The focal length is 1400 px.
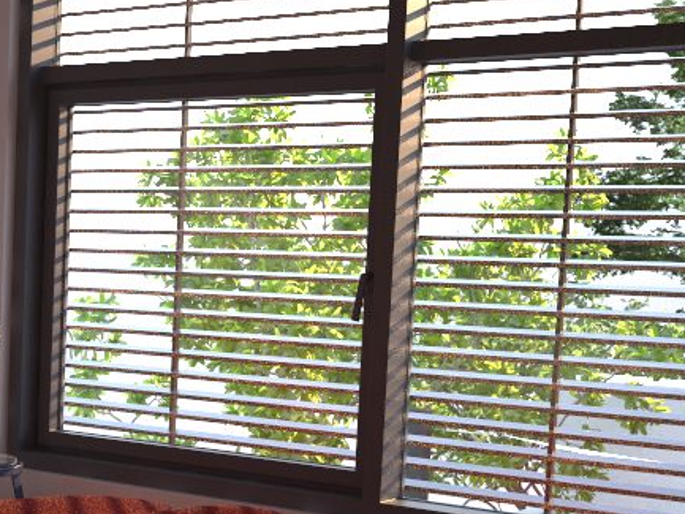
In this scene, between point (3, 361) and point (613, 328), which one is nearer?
point (613, 328)

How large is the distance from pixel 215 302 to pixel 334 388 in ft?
1.75

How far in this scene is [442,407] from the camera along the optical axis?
4.29 meters

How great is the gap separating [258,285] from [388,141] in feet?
2.27

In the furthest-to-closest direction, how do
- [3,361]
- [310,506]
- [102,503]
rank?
[3,361] > [310,506] > [102,503]

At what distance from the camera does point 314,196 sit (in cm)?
453

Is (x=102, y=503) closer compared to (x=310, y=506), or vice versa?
(x=102, y=503)

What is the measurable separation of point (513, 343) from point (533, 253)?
0.27 meters

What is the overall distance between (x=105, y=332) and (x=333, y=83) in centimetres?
124

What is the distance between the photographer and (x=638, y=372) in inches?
158

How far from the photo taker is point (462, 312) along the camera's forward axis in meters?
4.27

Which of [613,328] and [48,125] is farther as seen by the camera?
[48,125]

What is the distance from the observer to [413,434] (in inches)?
170

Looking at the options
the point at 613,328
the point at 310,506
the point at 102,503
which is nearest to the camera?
the point at 102,503

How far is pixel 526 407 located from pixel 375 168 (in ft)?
2.83

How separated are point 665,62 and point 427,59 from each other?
0.68 metres

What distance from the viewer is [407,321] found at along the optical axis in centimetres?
435

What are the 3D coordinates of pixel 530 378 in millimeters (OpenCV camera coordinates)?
(545, 358, 4152)

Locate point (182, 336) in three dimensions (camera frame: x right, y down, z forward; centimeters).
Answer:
(-55, 27, 477)

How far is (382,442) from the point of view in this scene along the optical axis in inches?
167

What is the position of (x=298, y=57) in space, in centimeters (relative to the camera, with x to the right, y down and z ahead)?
(-14, -62, 451)

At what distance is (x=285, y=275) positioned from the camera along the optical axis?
180 inches

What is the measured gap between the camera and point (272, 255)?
4.60 m
